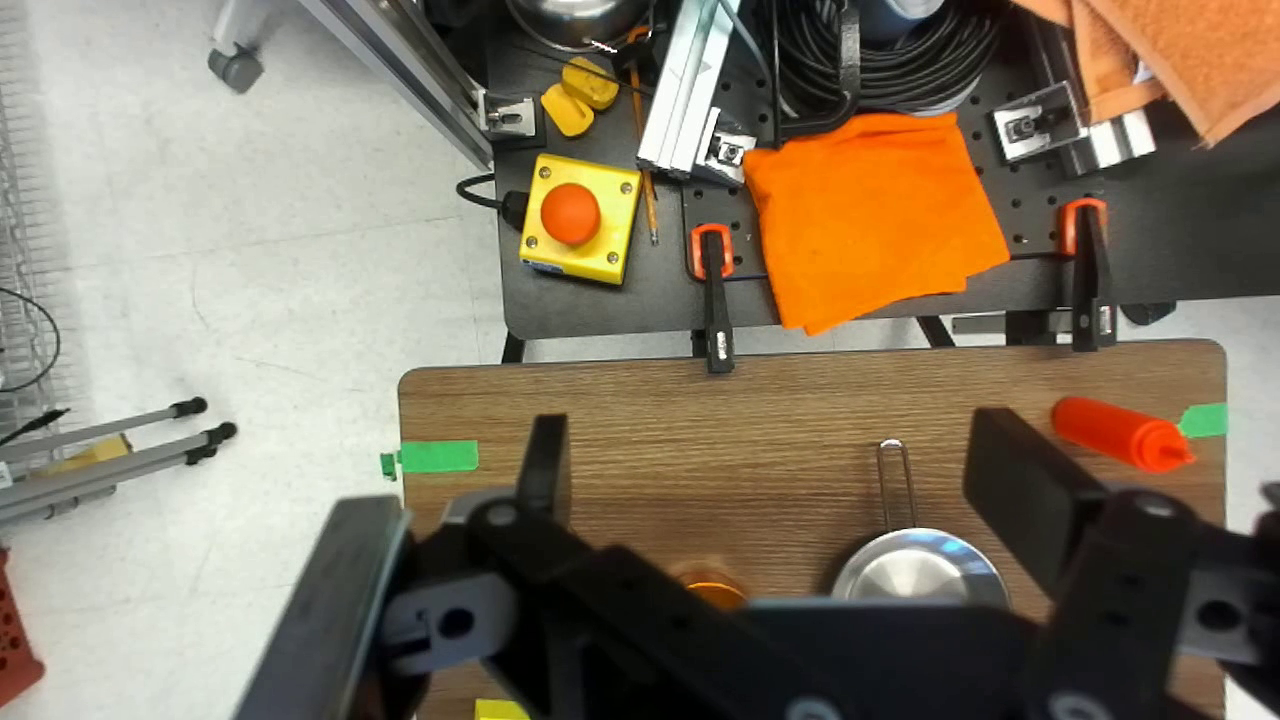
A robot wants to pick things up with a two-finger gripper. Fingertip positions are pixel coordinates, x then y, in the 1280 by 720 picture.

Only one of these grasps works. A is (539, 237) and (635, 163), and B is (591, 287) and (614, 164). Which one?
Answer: B

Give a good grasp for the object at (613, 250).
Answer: [[521, 208], [645, 235]]

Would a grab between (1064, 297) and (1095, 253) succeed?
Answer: No

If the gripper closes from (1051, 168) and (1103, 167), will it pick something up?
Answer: No

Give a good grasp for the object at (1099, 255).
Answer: [[1035, 319], [1125, 333]]

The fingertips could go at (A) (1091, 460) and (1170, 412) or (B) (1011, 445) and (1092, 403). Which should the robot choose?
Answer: A

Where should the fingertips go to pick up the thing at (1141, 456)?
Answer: [[1112, 475], [1143, 398]]

